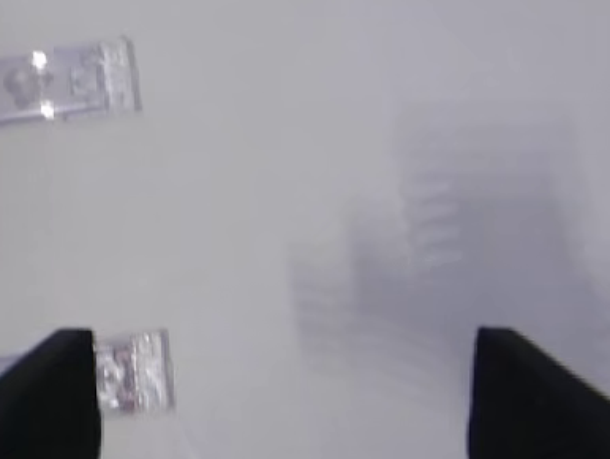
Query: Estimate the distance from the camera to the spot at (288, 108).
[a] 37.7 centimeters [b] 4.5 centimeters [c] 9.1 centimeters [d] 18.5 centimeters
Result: a
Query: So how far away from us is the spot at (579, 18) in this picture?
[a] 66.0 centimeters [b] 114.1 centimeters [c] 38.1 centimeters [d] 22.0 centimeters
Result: c
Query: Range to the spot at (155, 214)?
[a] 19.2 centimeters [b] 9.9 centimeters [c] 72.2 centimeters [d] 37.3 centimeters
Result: d
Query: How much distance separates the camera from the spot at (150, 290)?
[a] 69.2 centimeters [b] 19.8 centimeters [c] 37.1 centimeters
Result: c
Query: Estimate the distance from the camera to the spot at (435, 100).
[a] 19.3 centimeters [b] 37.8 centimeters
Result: b
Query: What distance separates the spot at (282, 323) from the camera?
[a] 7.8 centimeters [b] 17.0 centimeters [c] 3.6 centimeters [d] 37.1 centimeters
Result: d
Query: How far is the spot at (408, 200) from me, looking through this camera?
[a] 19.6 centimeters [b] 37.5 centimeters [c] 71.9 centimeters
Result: b
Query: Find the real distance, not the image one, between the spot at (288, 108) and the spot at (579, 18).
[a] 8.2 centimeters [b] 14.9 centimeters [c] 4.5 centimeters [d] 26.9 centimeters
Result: b
